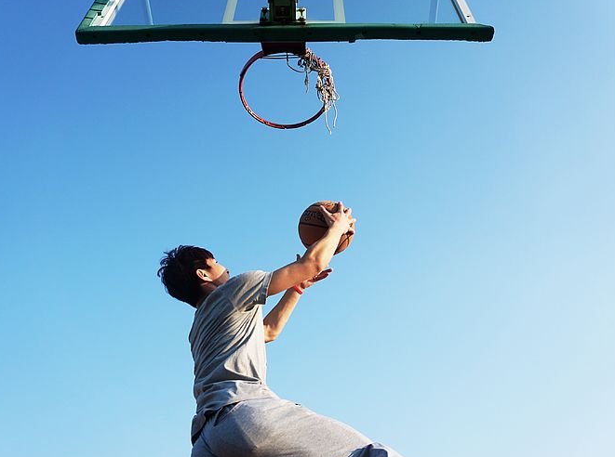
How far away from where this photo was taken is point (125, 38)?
15.6 feet

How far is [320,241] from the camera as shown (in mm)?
3746

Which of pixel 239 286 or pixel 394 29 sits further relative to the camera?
pixel 394 29

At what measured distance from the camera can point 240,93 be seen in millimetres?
5142

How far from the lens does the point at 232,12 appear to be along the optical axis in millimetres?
5174

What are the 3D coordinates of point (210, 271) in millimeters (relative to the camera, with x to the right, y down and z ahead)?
(-597, 268, 4009)

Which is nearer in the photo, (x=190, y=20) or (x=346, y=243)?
(x=346, y=243)

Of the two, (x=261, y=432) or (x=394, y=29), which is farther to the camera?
(x=394, y=29)

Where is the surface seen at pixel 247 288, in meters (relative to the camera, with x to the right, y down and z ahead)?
(-0.33, 0.33, 3.56)

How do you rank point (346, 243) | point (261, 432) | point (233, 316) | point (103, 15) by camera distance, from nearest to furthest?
point (261, 432) < point (233, 316) < point (346, 243) < point (103, 15)

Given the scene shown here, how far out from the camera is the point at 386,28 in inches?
188

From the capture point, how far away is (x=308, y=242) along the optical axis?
4.36m

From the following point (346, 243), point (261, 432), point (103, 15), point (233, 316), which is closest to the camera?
point (261, 432)

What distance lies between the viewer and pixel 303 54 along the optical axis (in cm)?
513

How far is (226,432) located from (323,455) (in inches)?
18.1

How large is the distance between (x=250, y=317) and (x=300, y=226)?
984 mm

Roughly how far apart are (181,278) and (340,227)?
3.33ft

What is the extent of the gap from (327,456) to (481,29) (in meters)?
3.25

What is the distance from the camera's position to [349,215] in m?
4.07

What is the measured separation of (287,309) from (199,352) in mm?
933

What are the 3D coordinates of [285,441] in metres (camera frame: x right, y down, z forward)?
(-0.10, 0.97, 2.95)

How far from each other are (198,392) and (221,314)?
44 cm

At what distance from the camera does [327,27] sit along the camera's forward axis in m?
4.76
